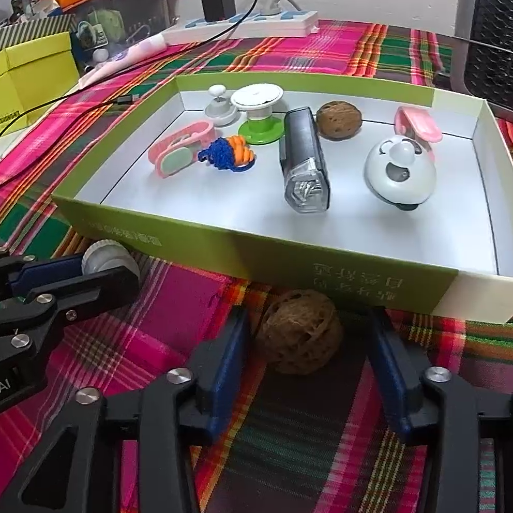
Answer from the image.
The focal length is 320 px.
<question>How wide is the brown woven rattan ball @ (299, 331), for grasping purposes in mm? Number only.</question>
<answer>29</answer>
<question>What distance is there between the white round panda-faced toy @ (400, 171) and the green-footed white stand @ (257, 109) in mm? Number only.</question>
<answer>96</answer>
<question>Could you work out the distance between the brown walnut-like ball @ (340, 120) and the white power strip @ (250, 23) in mm? Number only.</question>
<answer>310</answer>
